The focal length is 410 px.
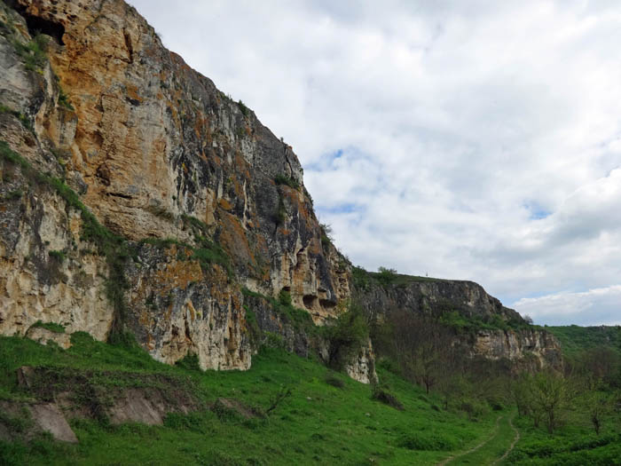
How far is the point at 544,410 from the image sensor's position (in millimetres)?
32594

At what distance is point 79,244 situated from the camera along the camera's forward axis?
18.9 metres

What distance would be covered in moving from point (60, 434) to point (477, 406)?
4488 centimetres

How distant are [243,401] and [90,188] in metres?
15.1

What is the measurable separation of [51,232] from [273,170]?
125 feet

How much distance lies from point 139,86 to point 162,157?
5.05 m

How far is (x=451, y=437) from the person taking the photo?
23812mm

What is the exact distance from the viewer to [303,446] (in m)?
15.9

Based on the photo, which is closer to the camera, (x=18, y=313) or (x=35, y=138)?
(x=18, y=313)

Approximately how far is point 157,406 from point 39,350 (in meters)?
4.47

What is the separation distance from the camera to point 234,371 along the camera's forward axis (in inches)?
1062

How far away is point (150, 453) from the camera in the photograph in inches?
420

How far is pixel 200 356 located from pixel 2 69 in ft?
56.3

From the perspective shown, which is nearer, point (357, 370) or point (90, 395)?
point (90, 395)

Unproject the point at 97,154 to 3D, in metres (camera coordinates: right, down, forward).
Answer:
(-12.87, -4.76, 24.89)

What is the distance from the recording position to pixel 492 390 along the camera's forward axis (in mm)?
63250

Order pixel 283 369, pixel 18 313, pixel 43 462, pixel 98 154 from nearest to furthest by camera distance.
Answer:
pixel 43 462, pixel 18 313, pixel 98 154, pixel 283 369

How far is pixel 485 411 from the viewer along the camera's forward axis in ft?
151

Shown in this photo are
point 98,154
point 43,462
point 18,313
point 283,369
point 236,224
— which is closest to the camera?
point 43,462

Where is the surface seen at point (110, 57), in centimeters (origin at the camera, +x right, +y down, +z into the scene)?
(-1302, -1143, 2684)

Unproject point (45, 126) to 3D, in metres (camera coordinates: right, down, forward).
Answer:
(-13.38, -5.38, 20.84)

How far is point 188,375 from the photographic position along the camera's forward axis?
64.7 ft

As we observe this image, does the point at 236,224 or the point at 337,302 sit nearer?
the point at 236,224
